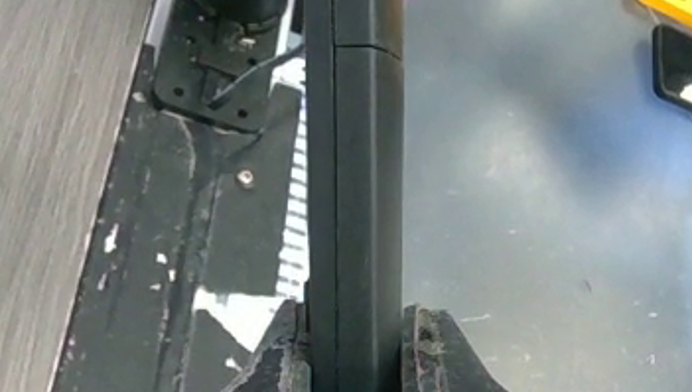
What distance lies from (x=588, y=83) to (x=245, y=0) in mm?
318

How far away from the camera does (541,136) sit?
25.56 inches

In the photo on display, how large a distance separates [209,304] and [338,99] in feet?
1.229

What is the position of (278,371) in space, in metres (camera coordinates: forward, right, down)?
(0.105, -0.008, 0.022)

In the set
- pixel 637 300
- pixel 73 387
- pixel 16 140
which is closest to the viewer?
pixel 73 387

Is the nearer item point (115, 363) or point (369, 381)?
point (369, 381)

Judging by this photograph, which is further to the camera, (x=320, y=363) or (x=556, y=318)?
(x=556, y=318)

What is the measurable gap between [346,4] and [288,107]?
44.2 centimetres

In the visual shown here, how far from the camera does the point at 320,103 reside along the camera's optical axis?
0.367 ft

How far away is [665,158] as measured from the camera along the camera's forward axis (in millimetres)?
706

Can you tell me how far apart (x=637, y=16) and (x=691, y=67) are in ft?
0.225

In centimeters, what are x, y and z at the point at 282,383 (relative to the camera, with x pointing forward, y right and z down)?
(10.0, -0.7, 2.2)

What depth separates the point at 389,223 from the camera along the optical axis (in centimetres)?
11.4

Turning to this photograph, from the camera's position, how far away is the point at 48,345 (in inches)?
16.89

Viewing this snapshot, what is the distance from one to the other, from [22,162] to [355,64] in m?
0.392

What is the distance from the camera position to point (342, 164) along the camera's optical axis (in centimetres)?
11.1

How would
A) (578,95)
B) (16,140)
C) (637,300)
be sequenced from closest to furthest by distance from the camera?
(16,140) → (637,300) → (578,95)

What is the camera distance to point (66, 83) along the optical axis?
49.3 cm

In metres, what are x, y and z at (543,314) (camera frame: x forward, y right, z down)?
(0.575, 0.135, 0.081)

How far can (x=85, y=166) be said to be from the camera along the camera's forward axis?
18.80 inches

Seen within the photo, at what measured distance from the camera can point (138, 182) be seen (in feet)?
1.596

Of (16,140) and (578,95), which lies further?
(578,95)

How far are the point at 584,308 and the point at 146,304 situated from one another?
12.11 inches
